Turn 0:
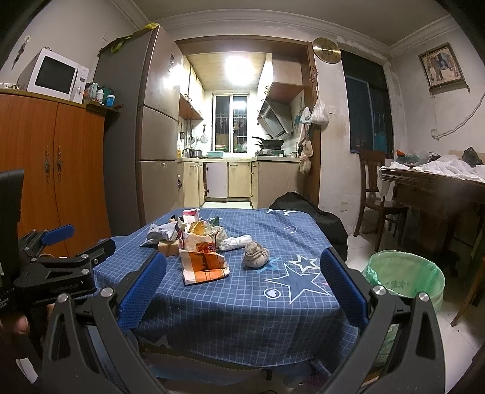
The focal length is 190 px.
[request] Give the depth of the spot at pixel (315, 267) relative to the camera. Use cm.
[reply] 35.1 centimeters
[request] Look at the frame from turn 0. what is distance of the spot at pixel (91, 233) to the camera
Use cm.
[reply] 83.3 centimeters
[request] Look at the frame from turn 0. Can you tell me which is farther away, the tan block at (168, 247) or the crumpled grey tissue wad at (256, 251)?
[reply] the tan block
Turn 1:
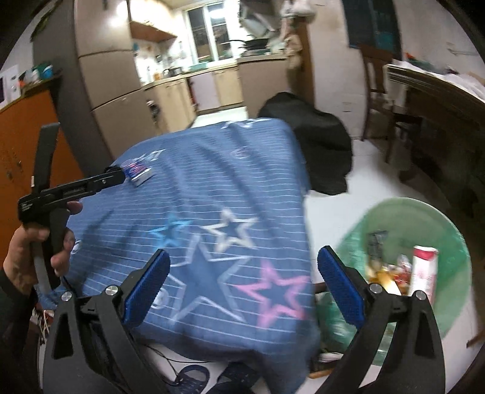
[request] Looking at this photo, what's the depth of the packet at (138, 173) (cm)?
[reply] 36.2 centimeters
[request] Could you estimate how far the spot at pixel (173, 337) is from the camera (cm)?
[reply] 13.9 centimeters
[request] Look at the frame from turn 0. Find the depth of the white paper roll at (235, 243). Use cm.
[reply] 45.0 centimeters
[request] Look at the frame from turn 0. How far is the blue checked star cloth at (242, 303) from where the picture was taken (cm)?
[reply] 27.8 centimeters
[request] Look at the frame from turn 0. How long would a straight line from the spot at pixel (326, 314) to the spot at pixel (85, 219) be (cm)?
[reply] 118.9 centimeters
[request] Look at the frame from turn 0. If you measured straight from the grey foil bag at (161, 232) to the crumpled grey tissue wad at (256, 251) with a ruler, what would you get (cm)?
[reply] 26.3 centimeters
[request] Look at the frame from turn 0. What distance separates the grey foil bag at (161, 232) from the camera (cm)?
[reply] 46.3 centimeters
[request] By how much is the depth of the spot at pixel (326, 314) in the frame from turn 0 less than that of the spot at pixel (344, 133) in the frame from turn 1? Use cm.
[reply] 90.1 centimeters
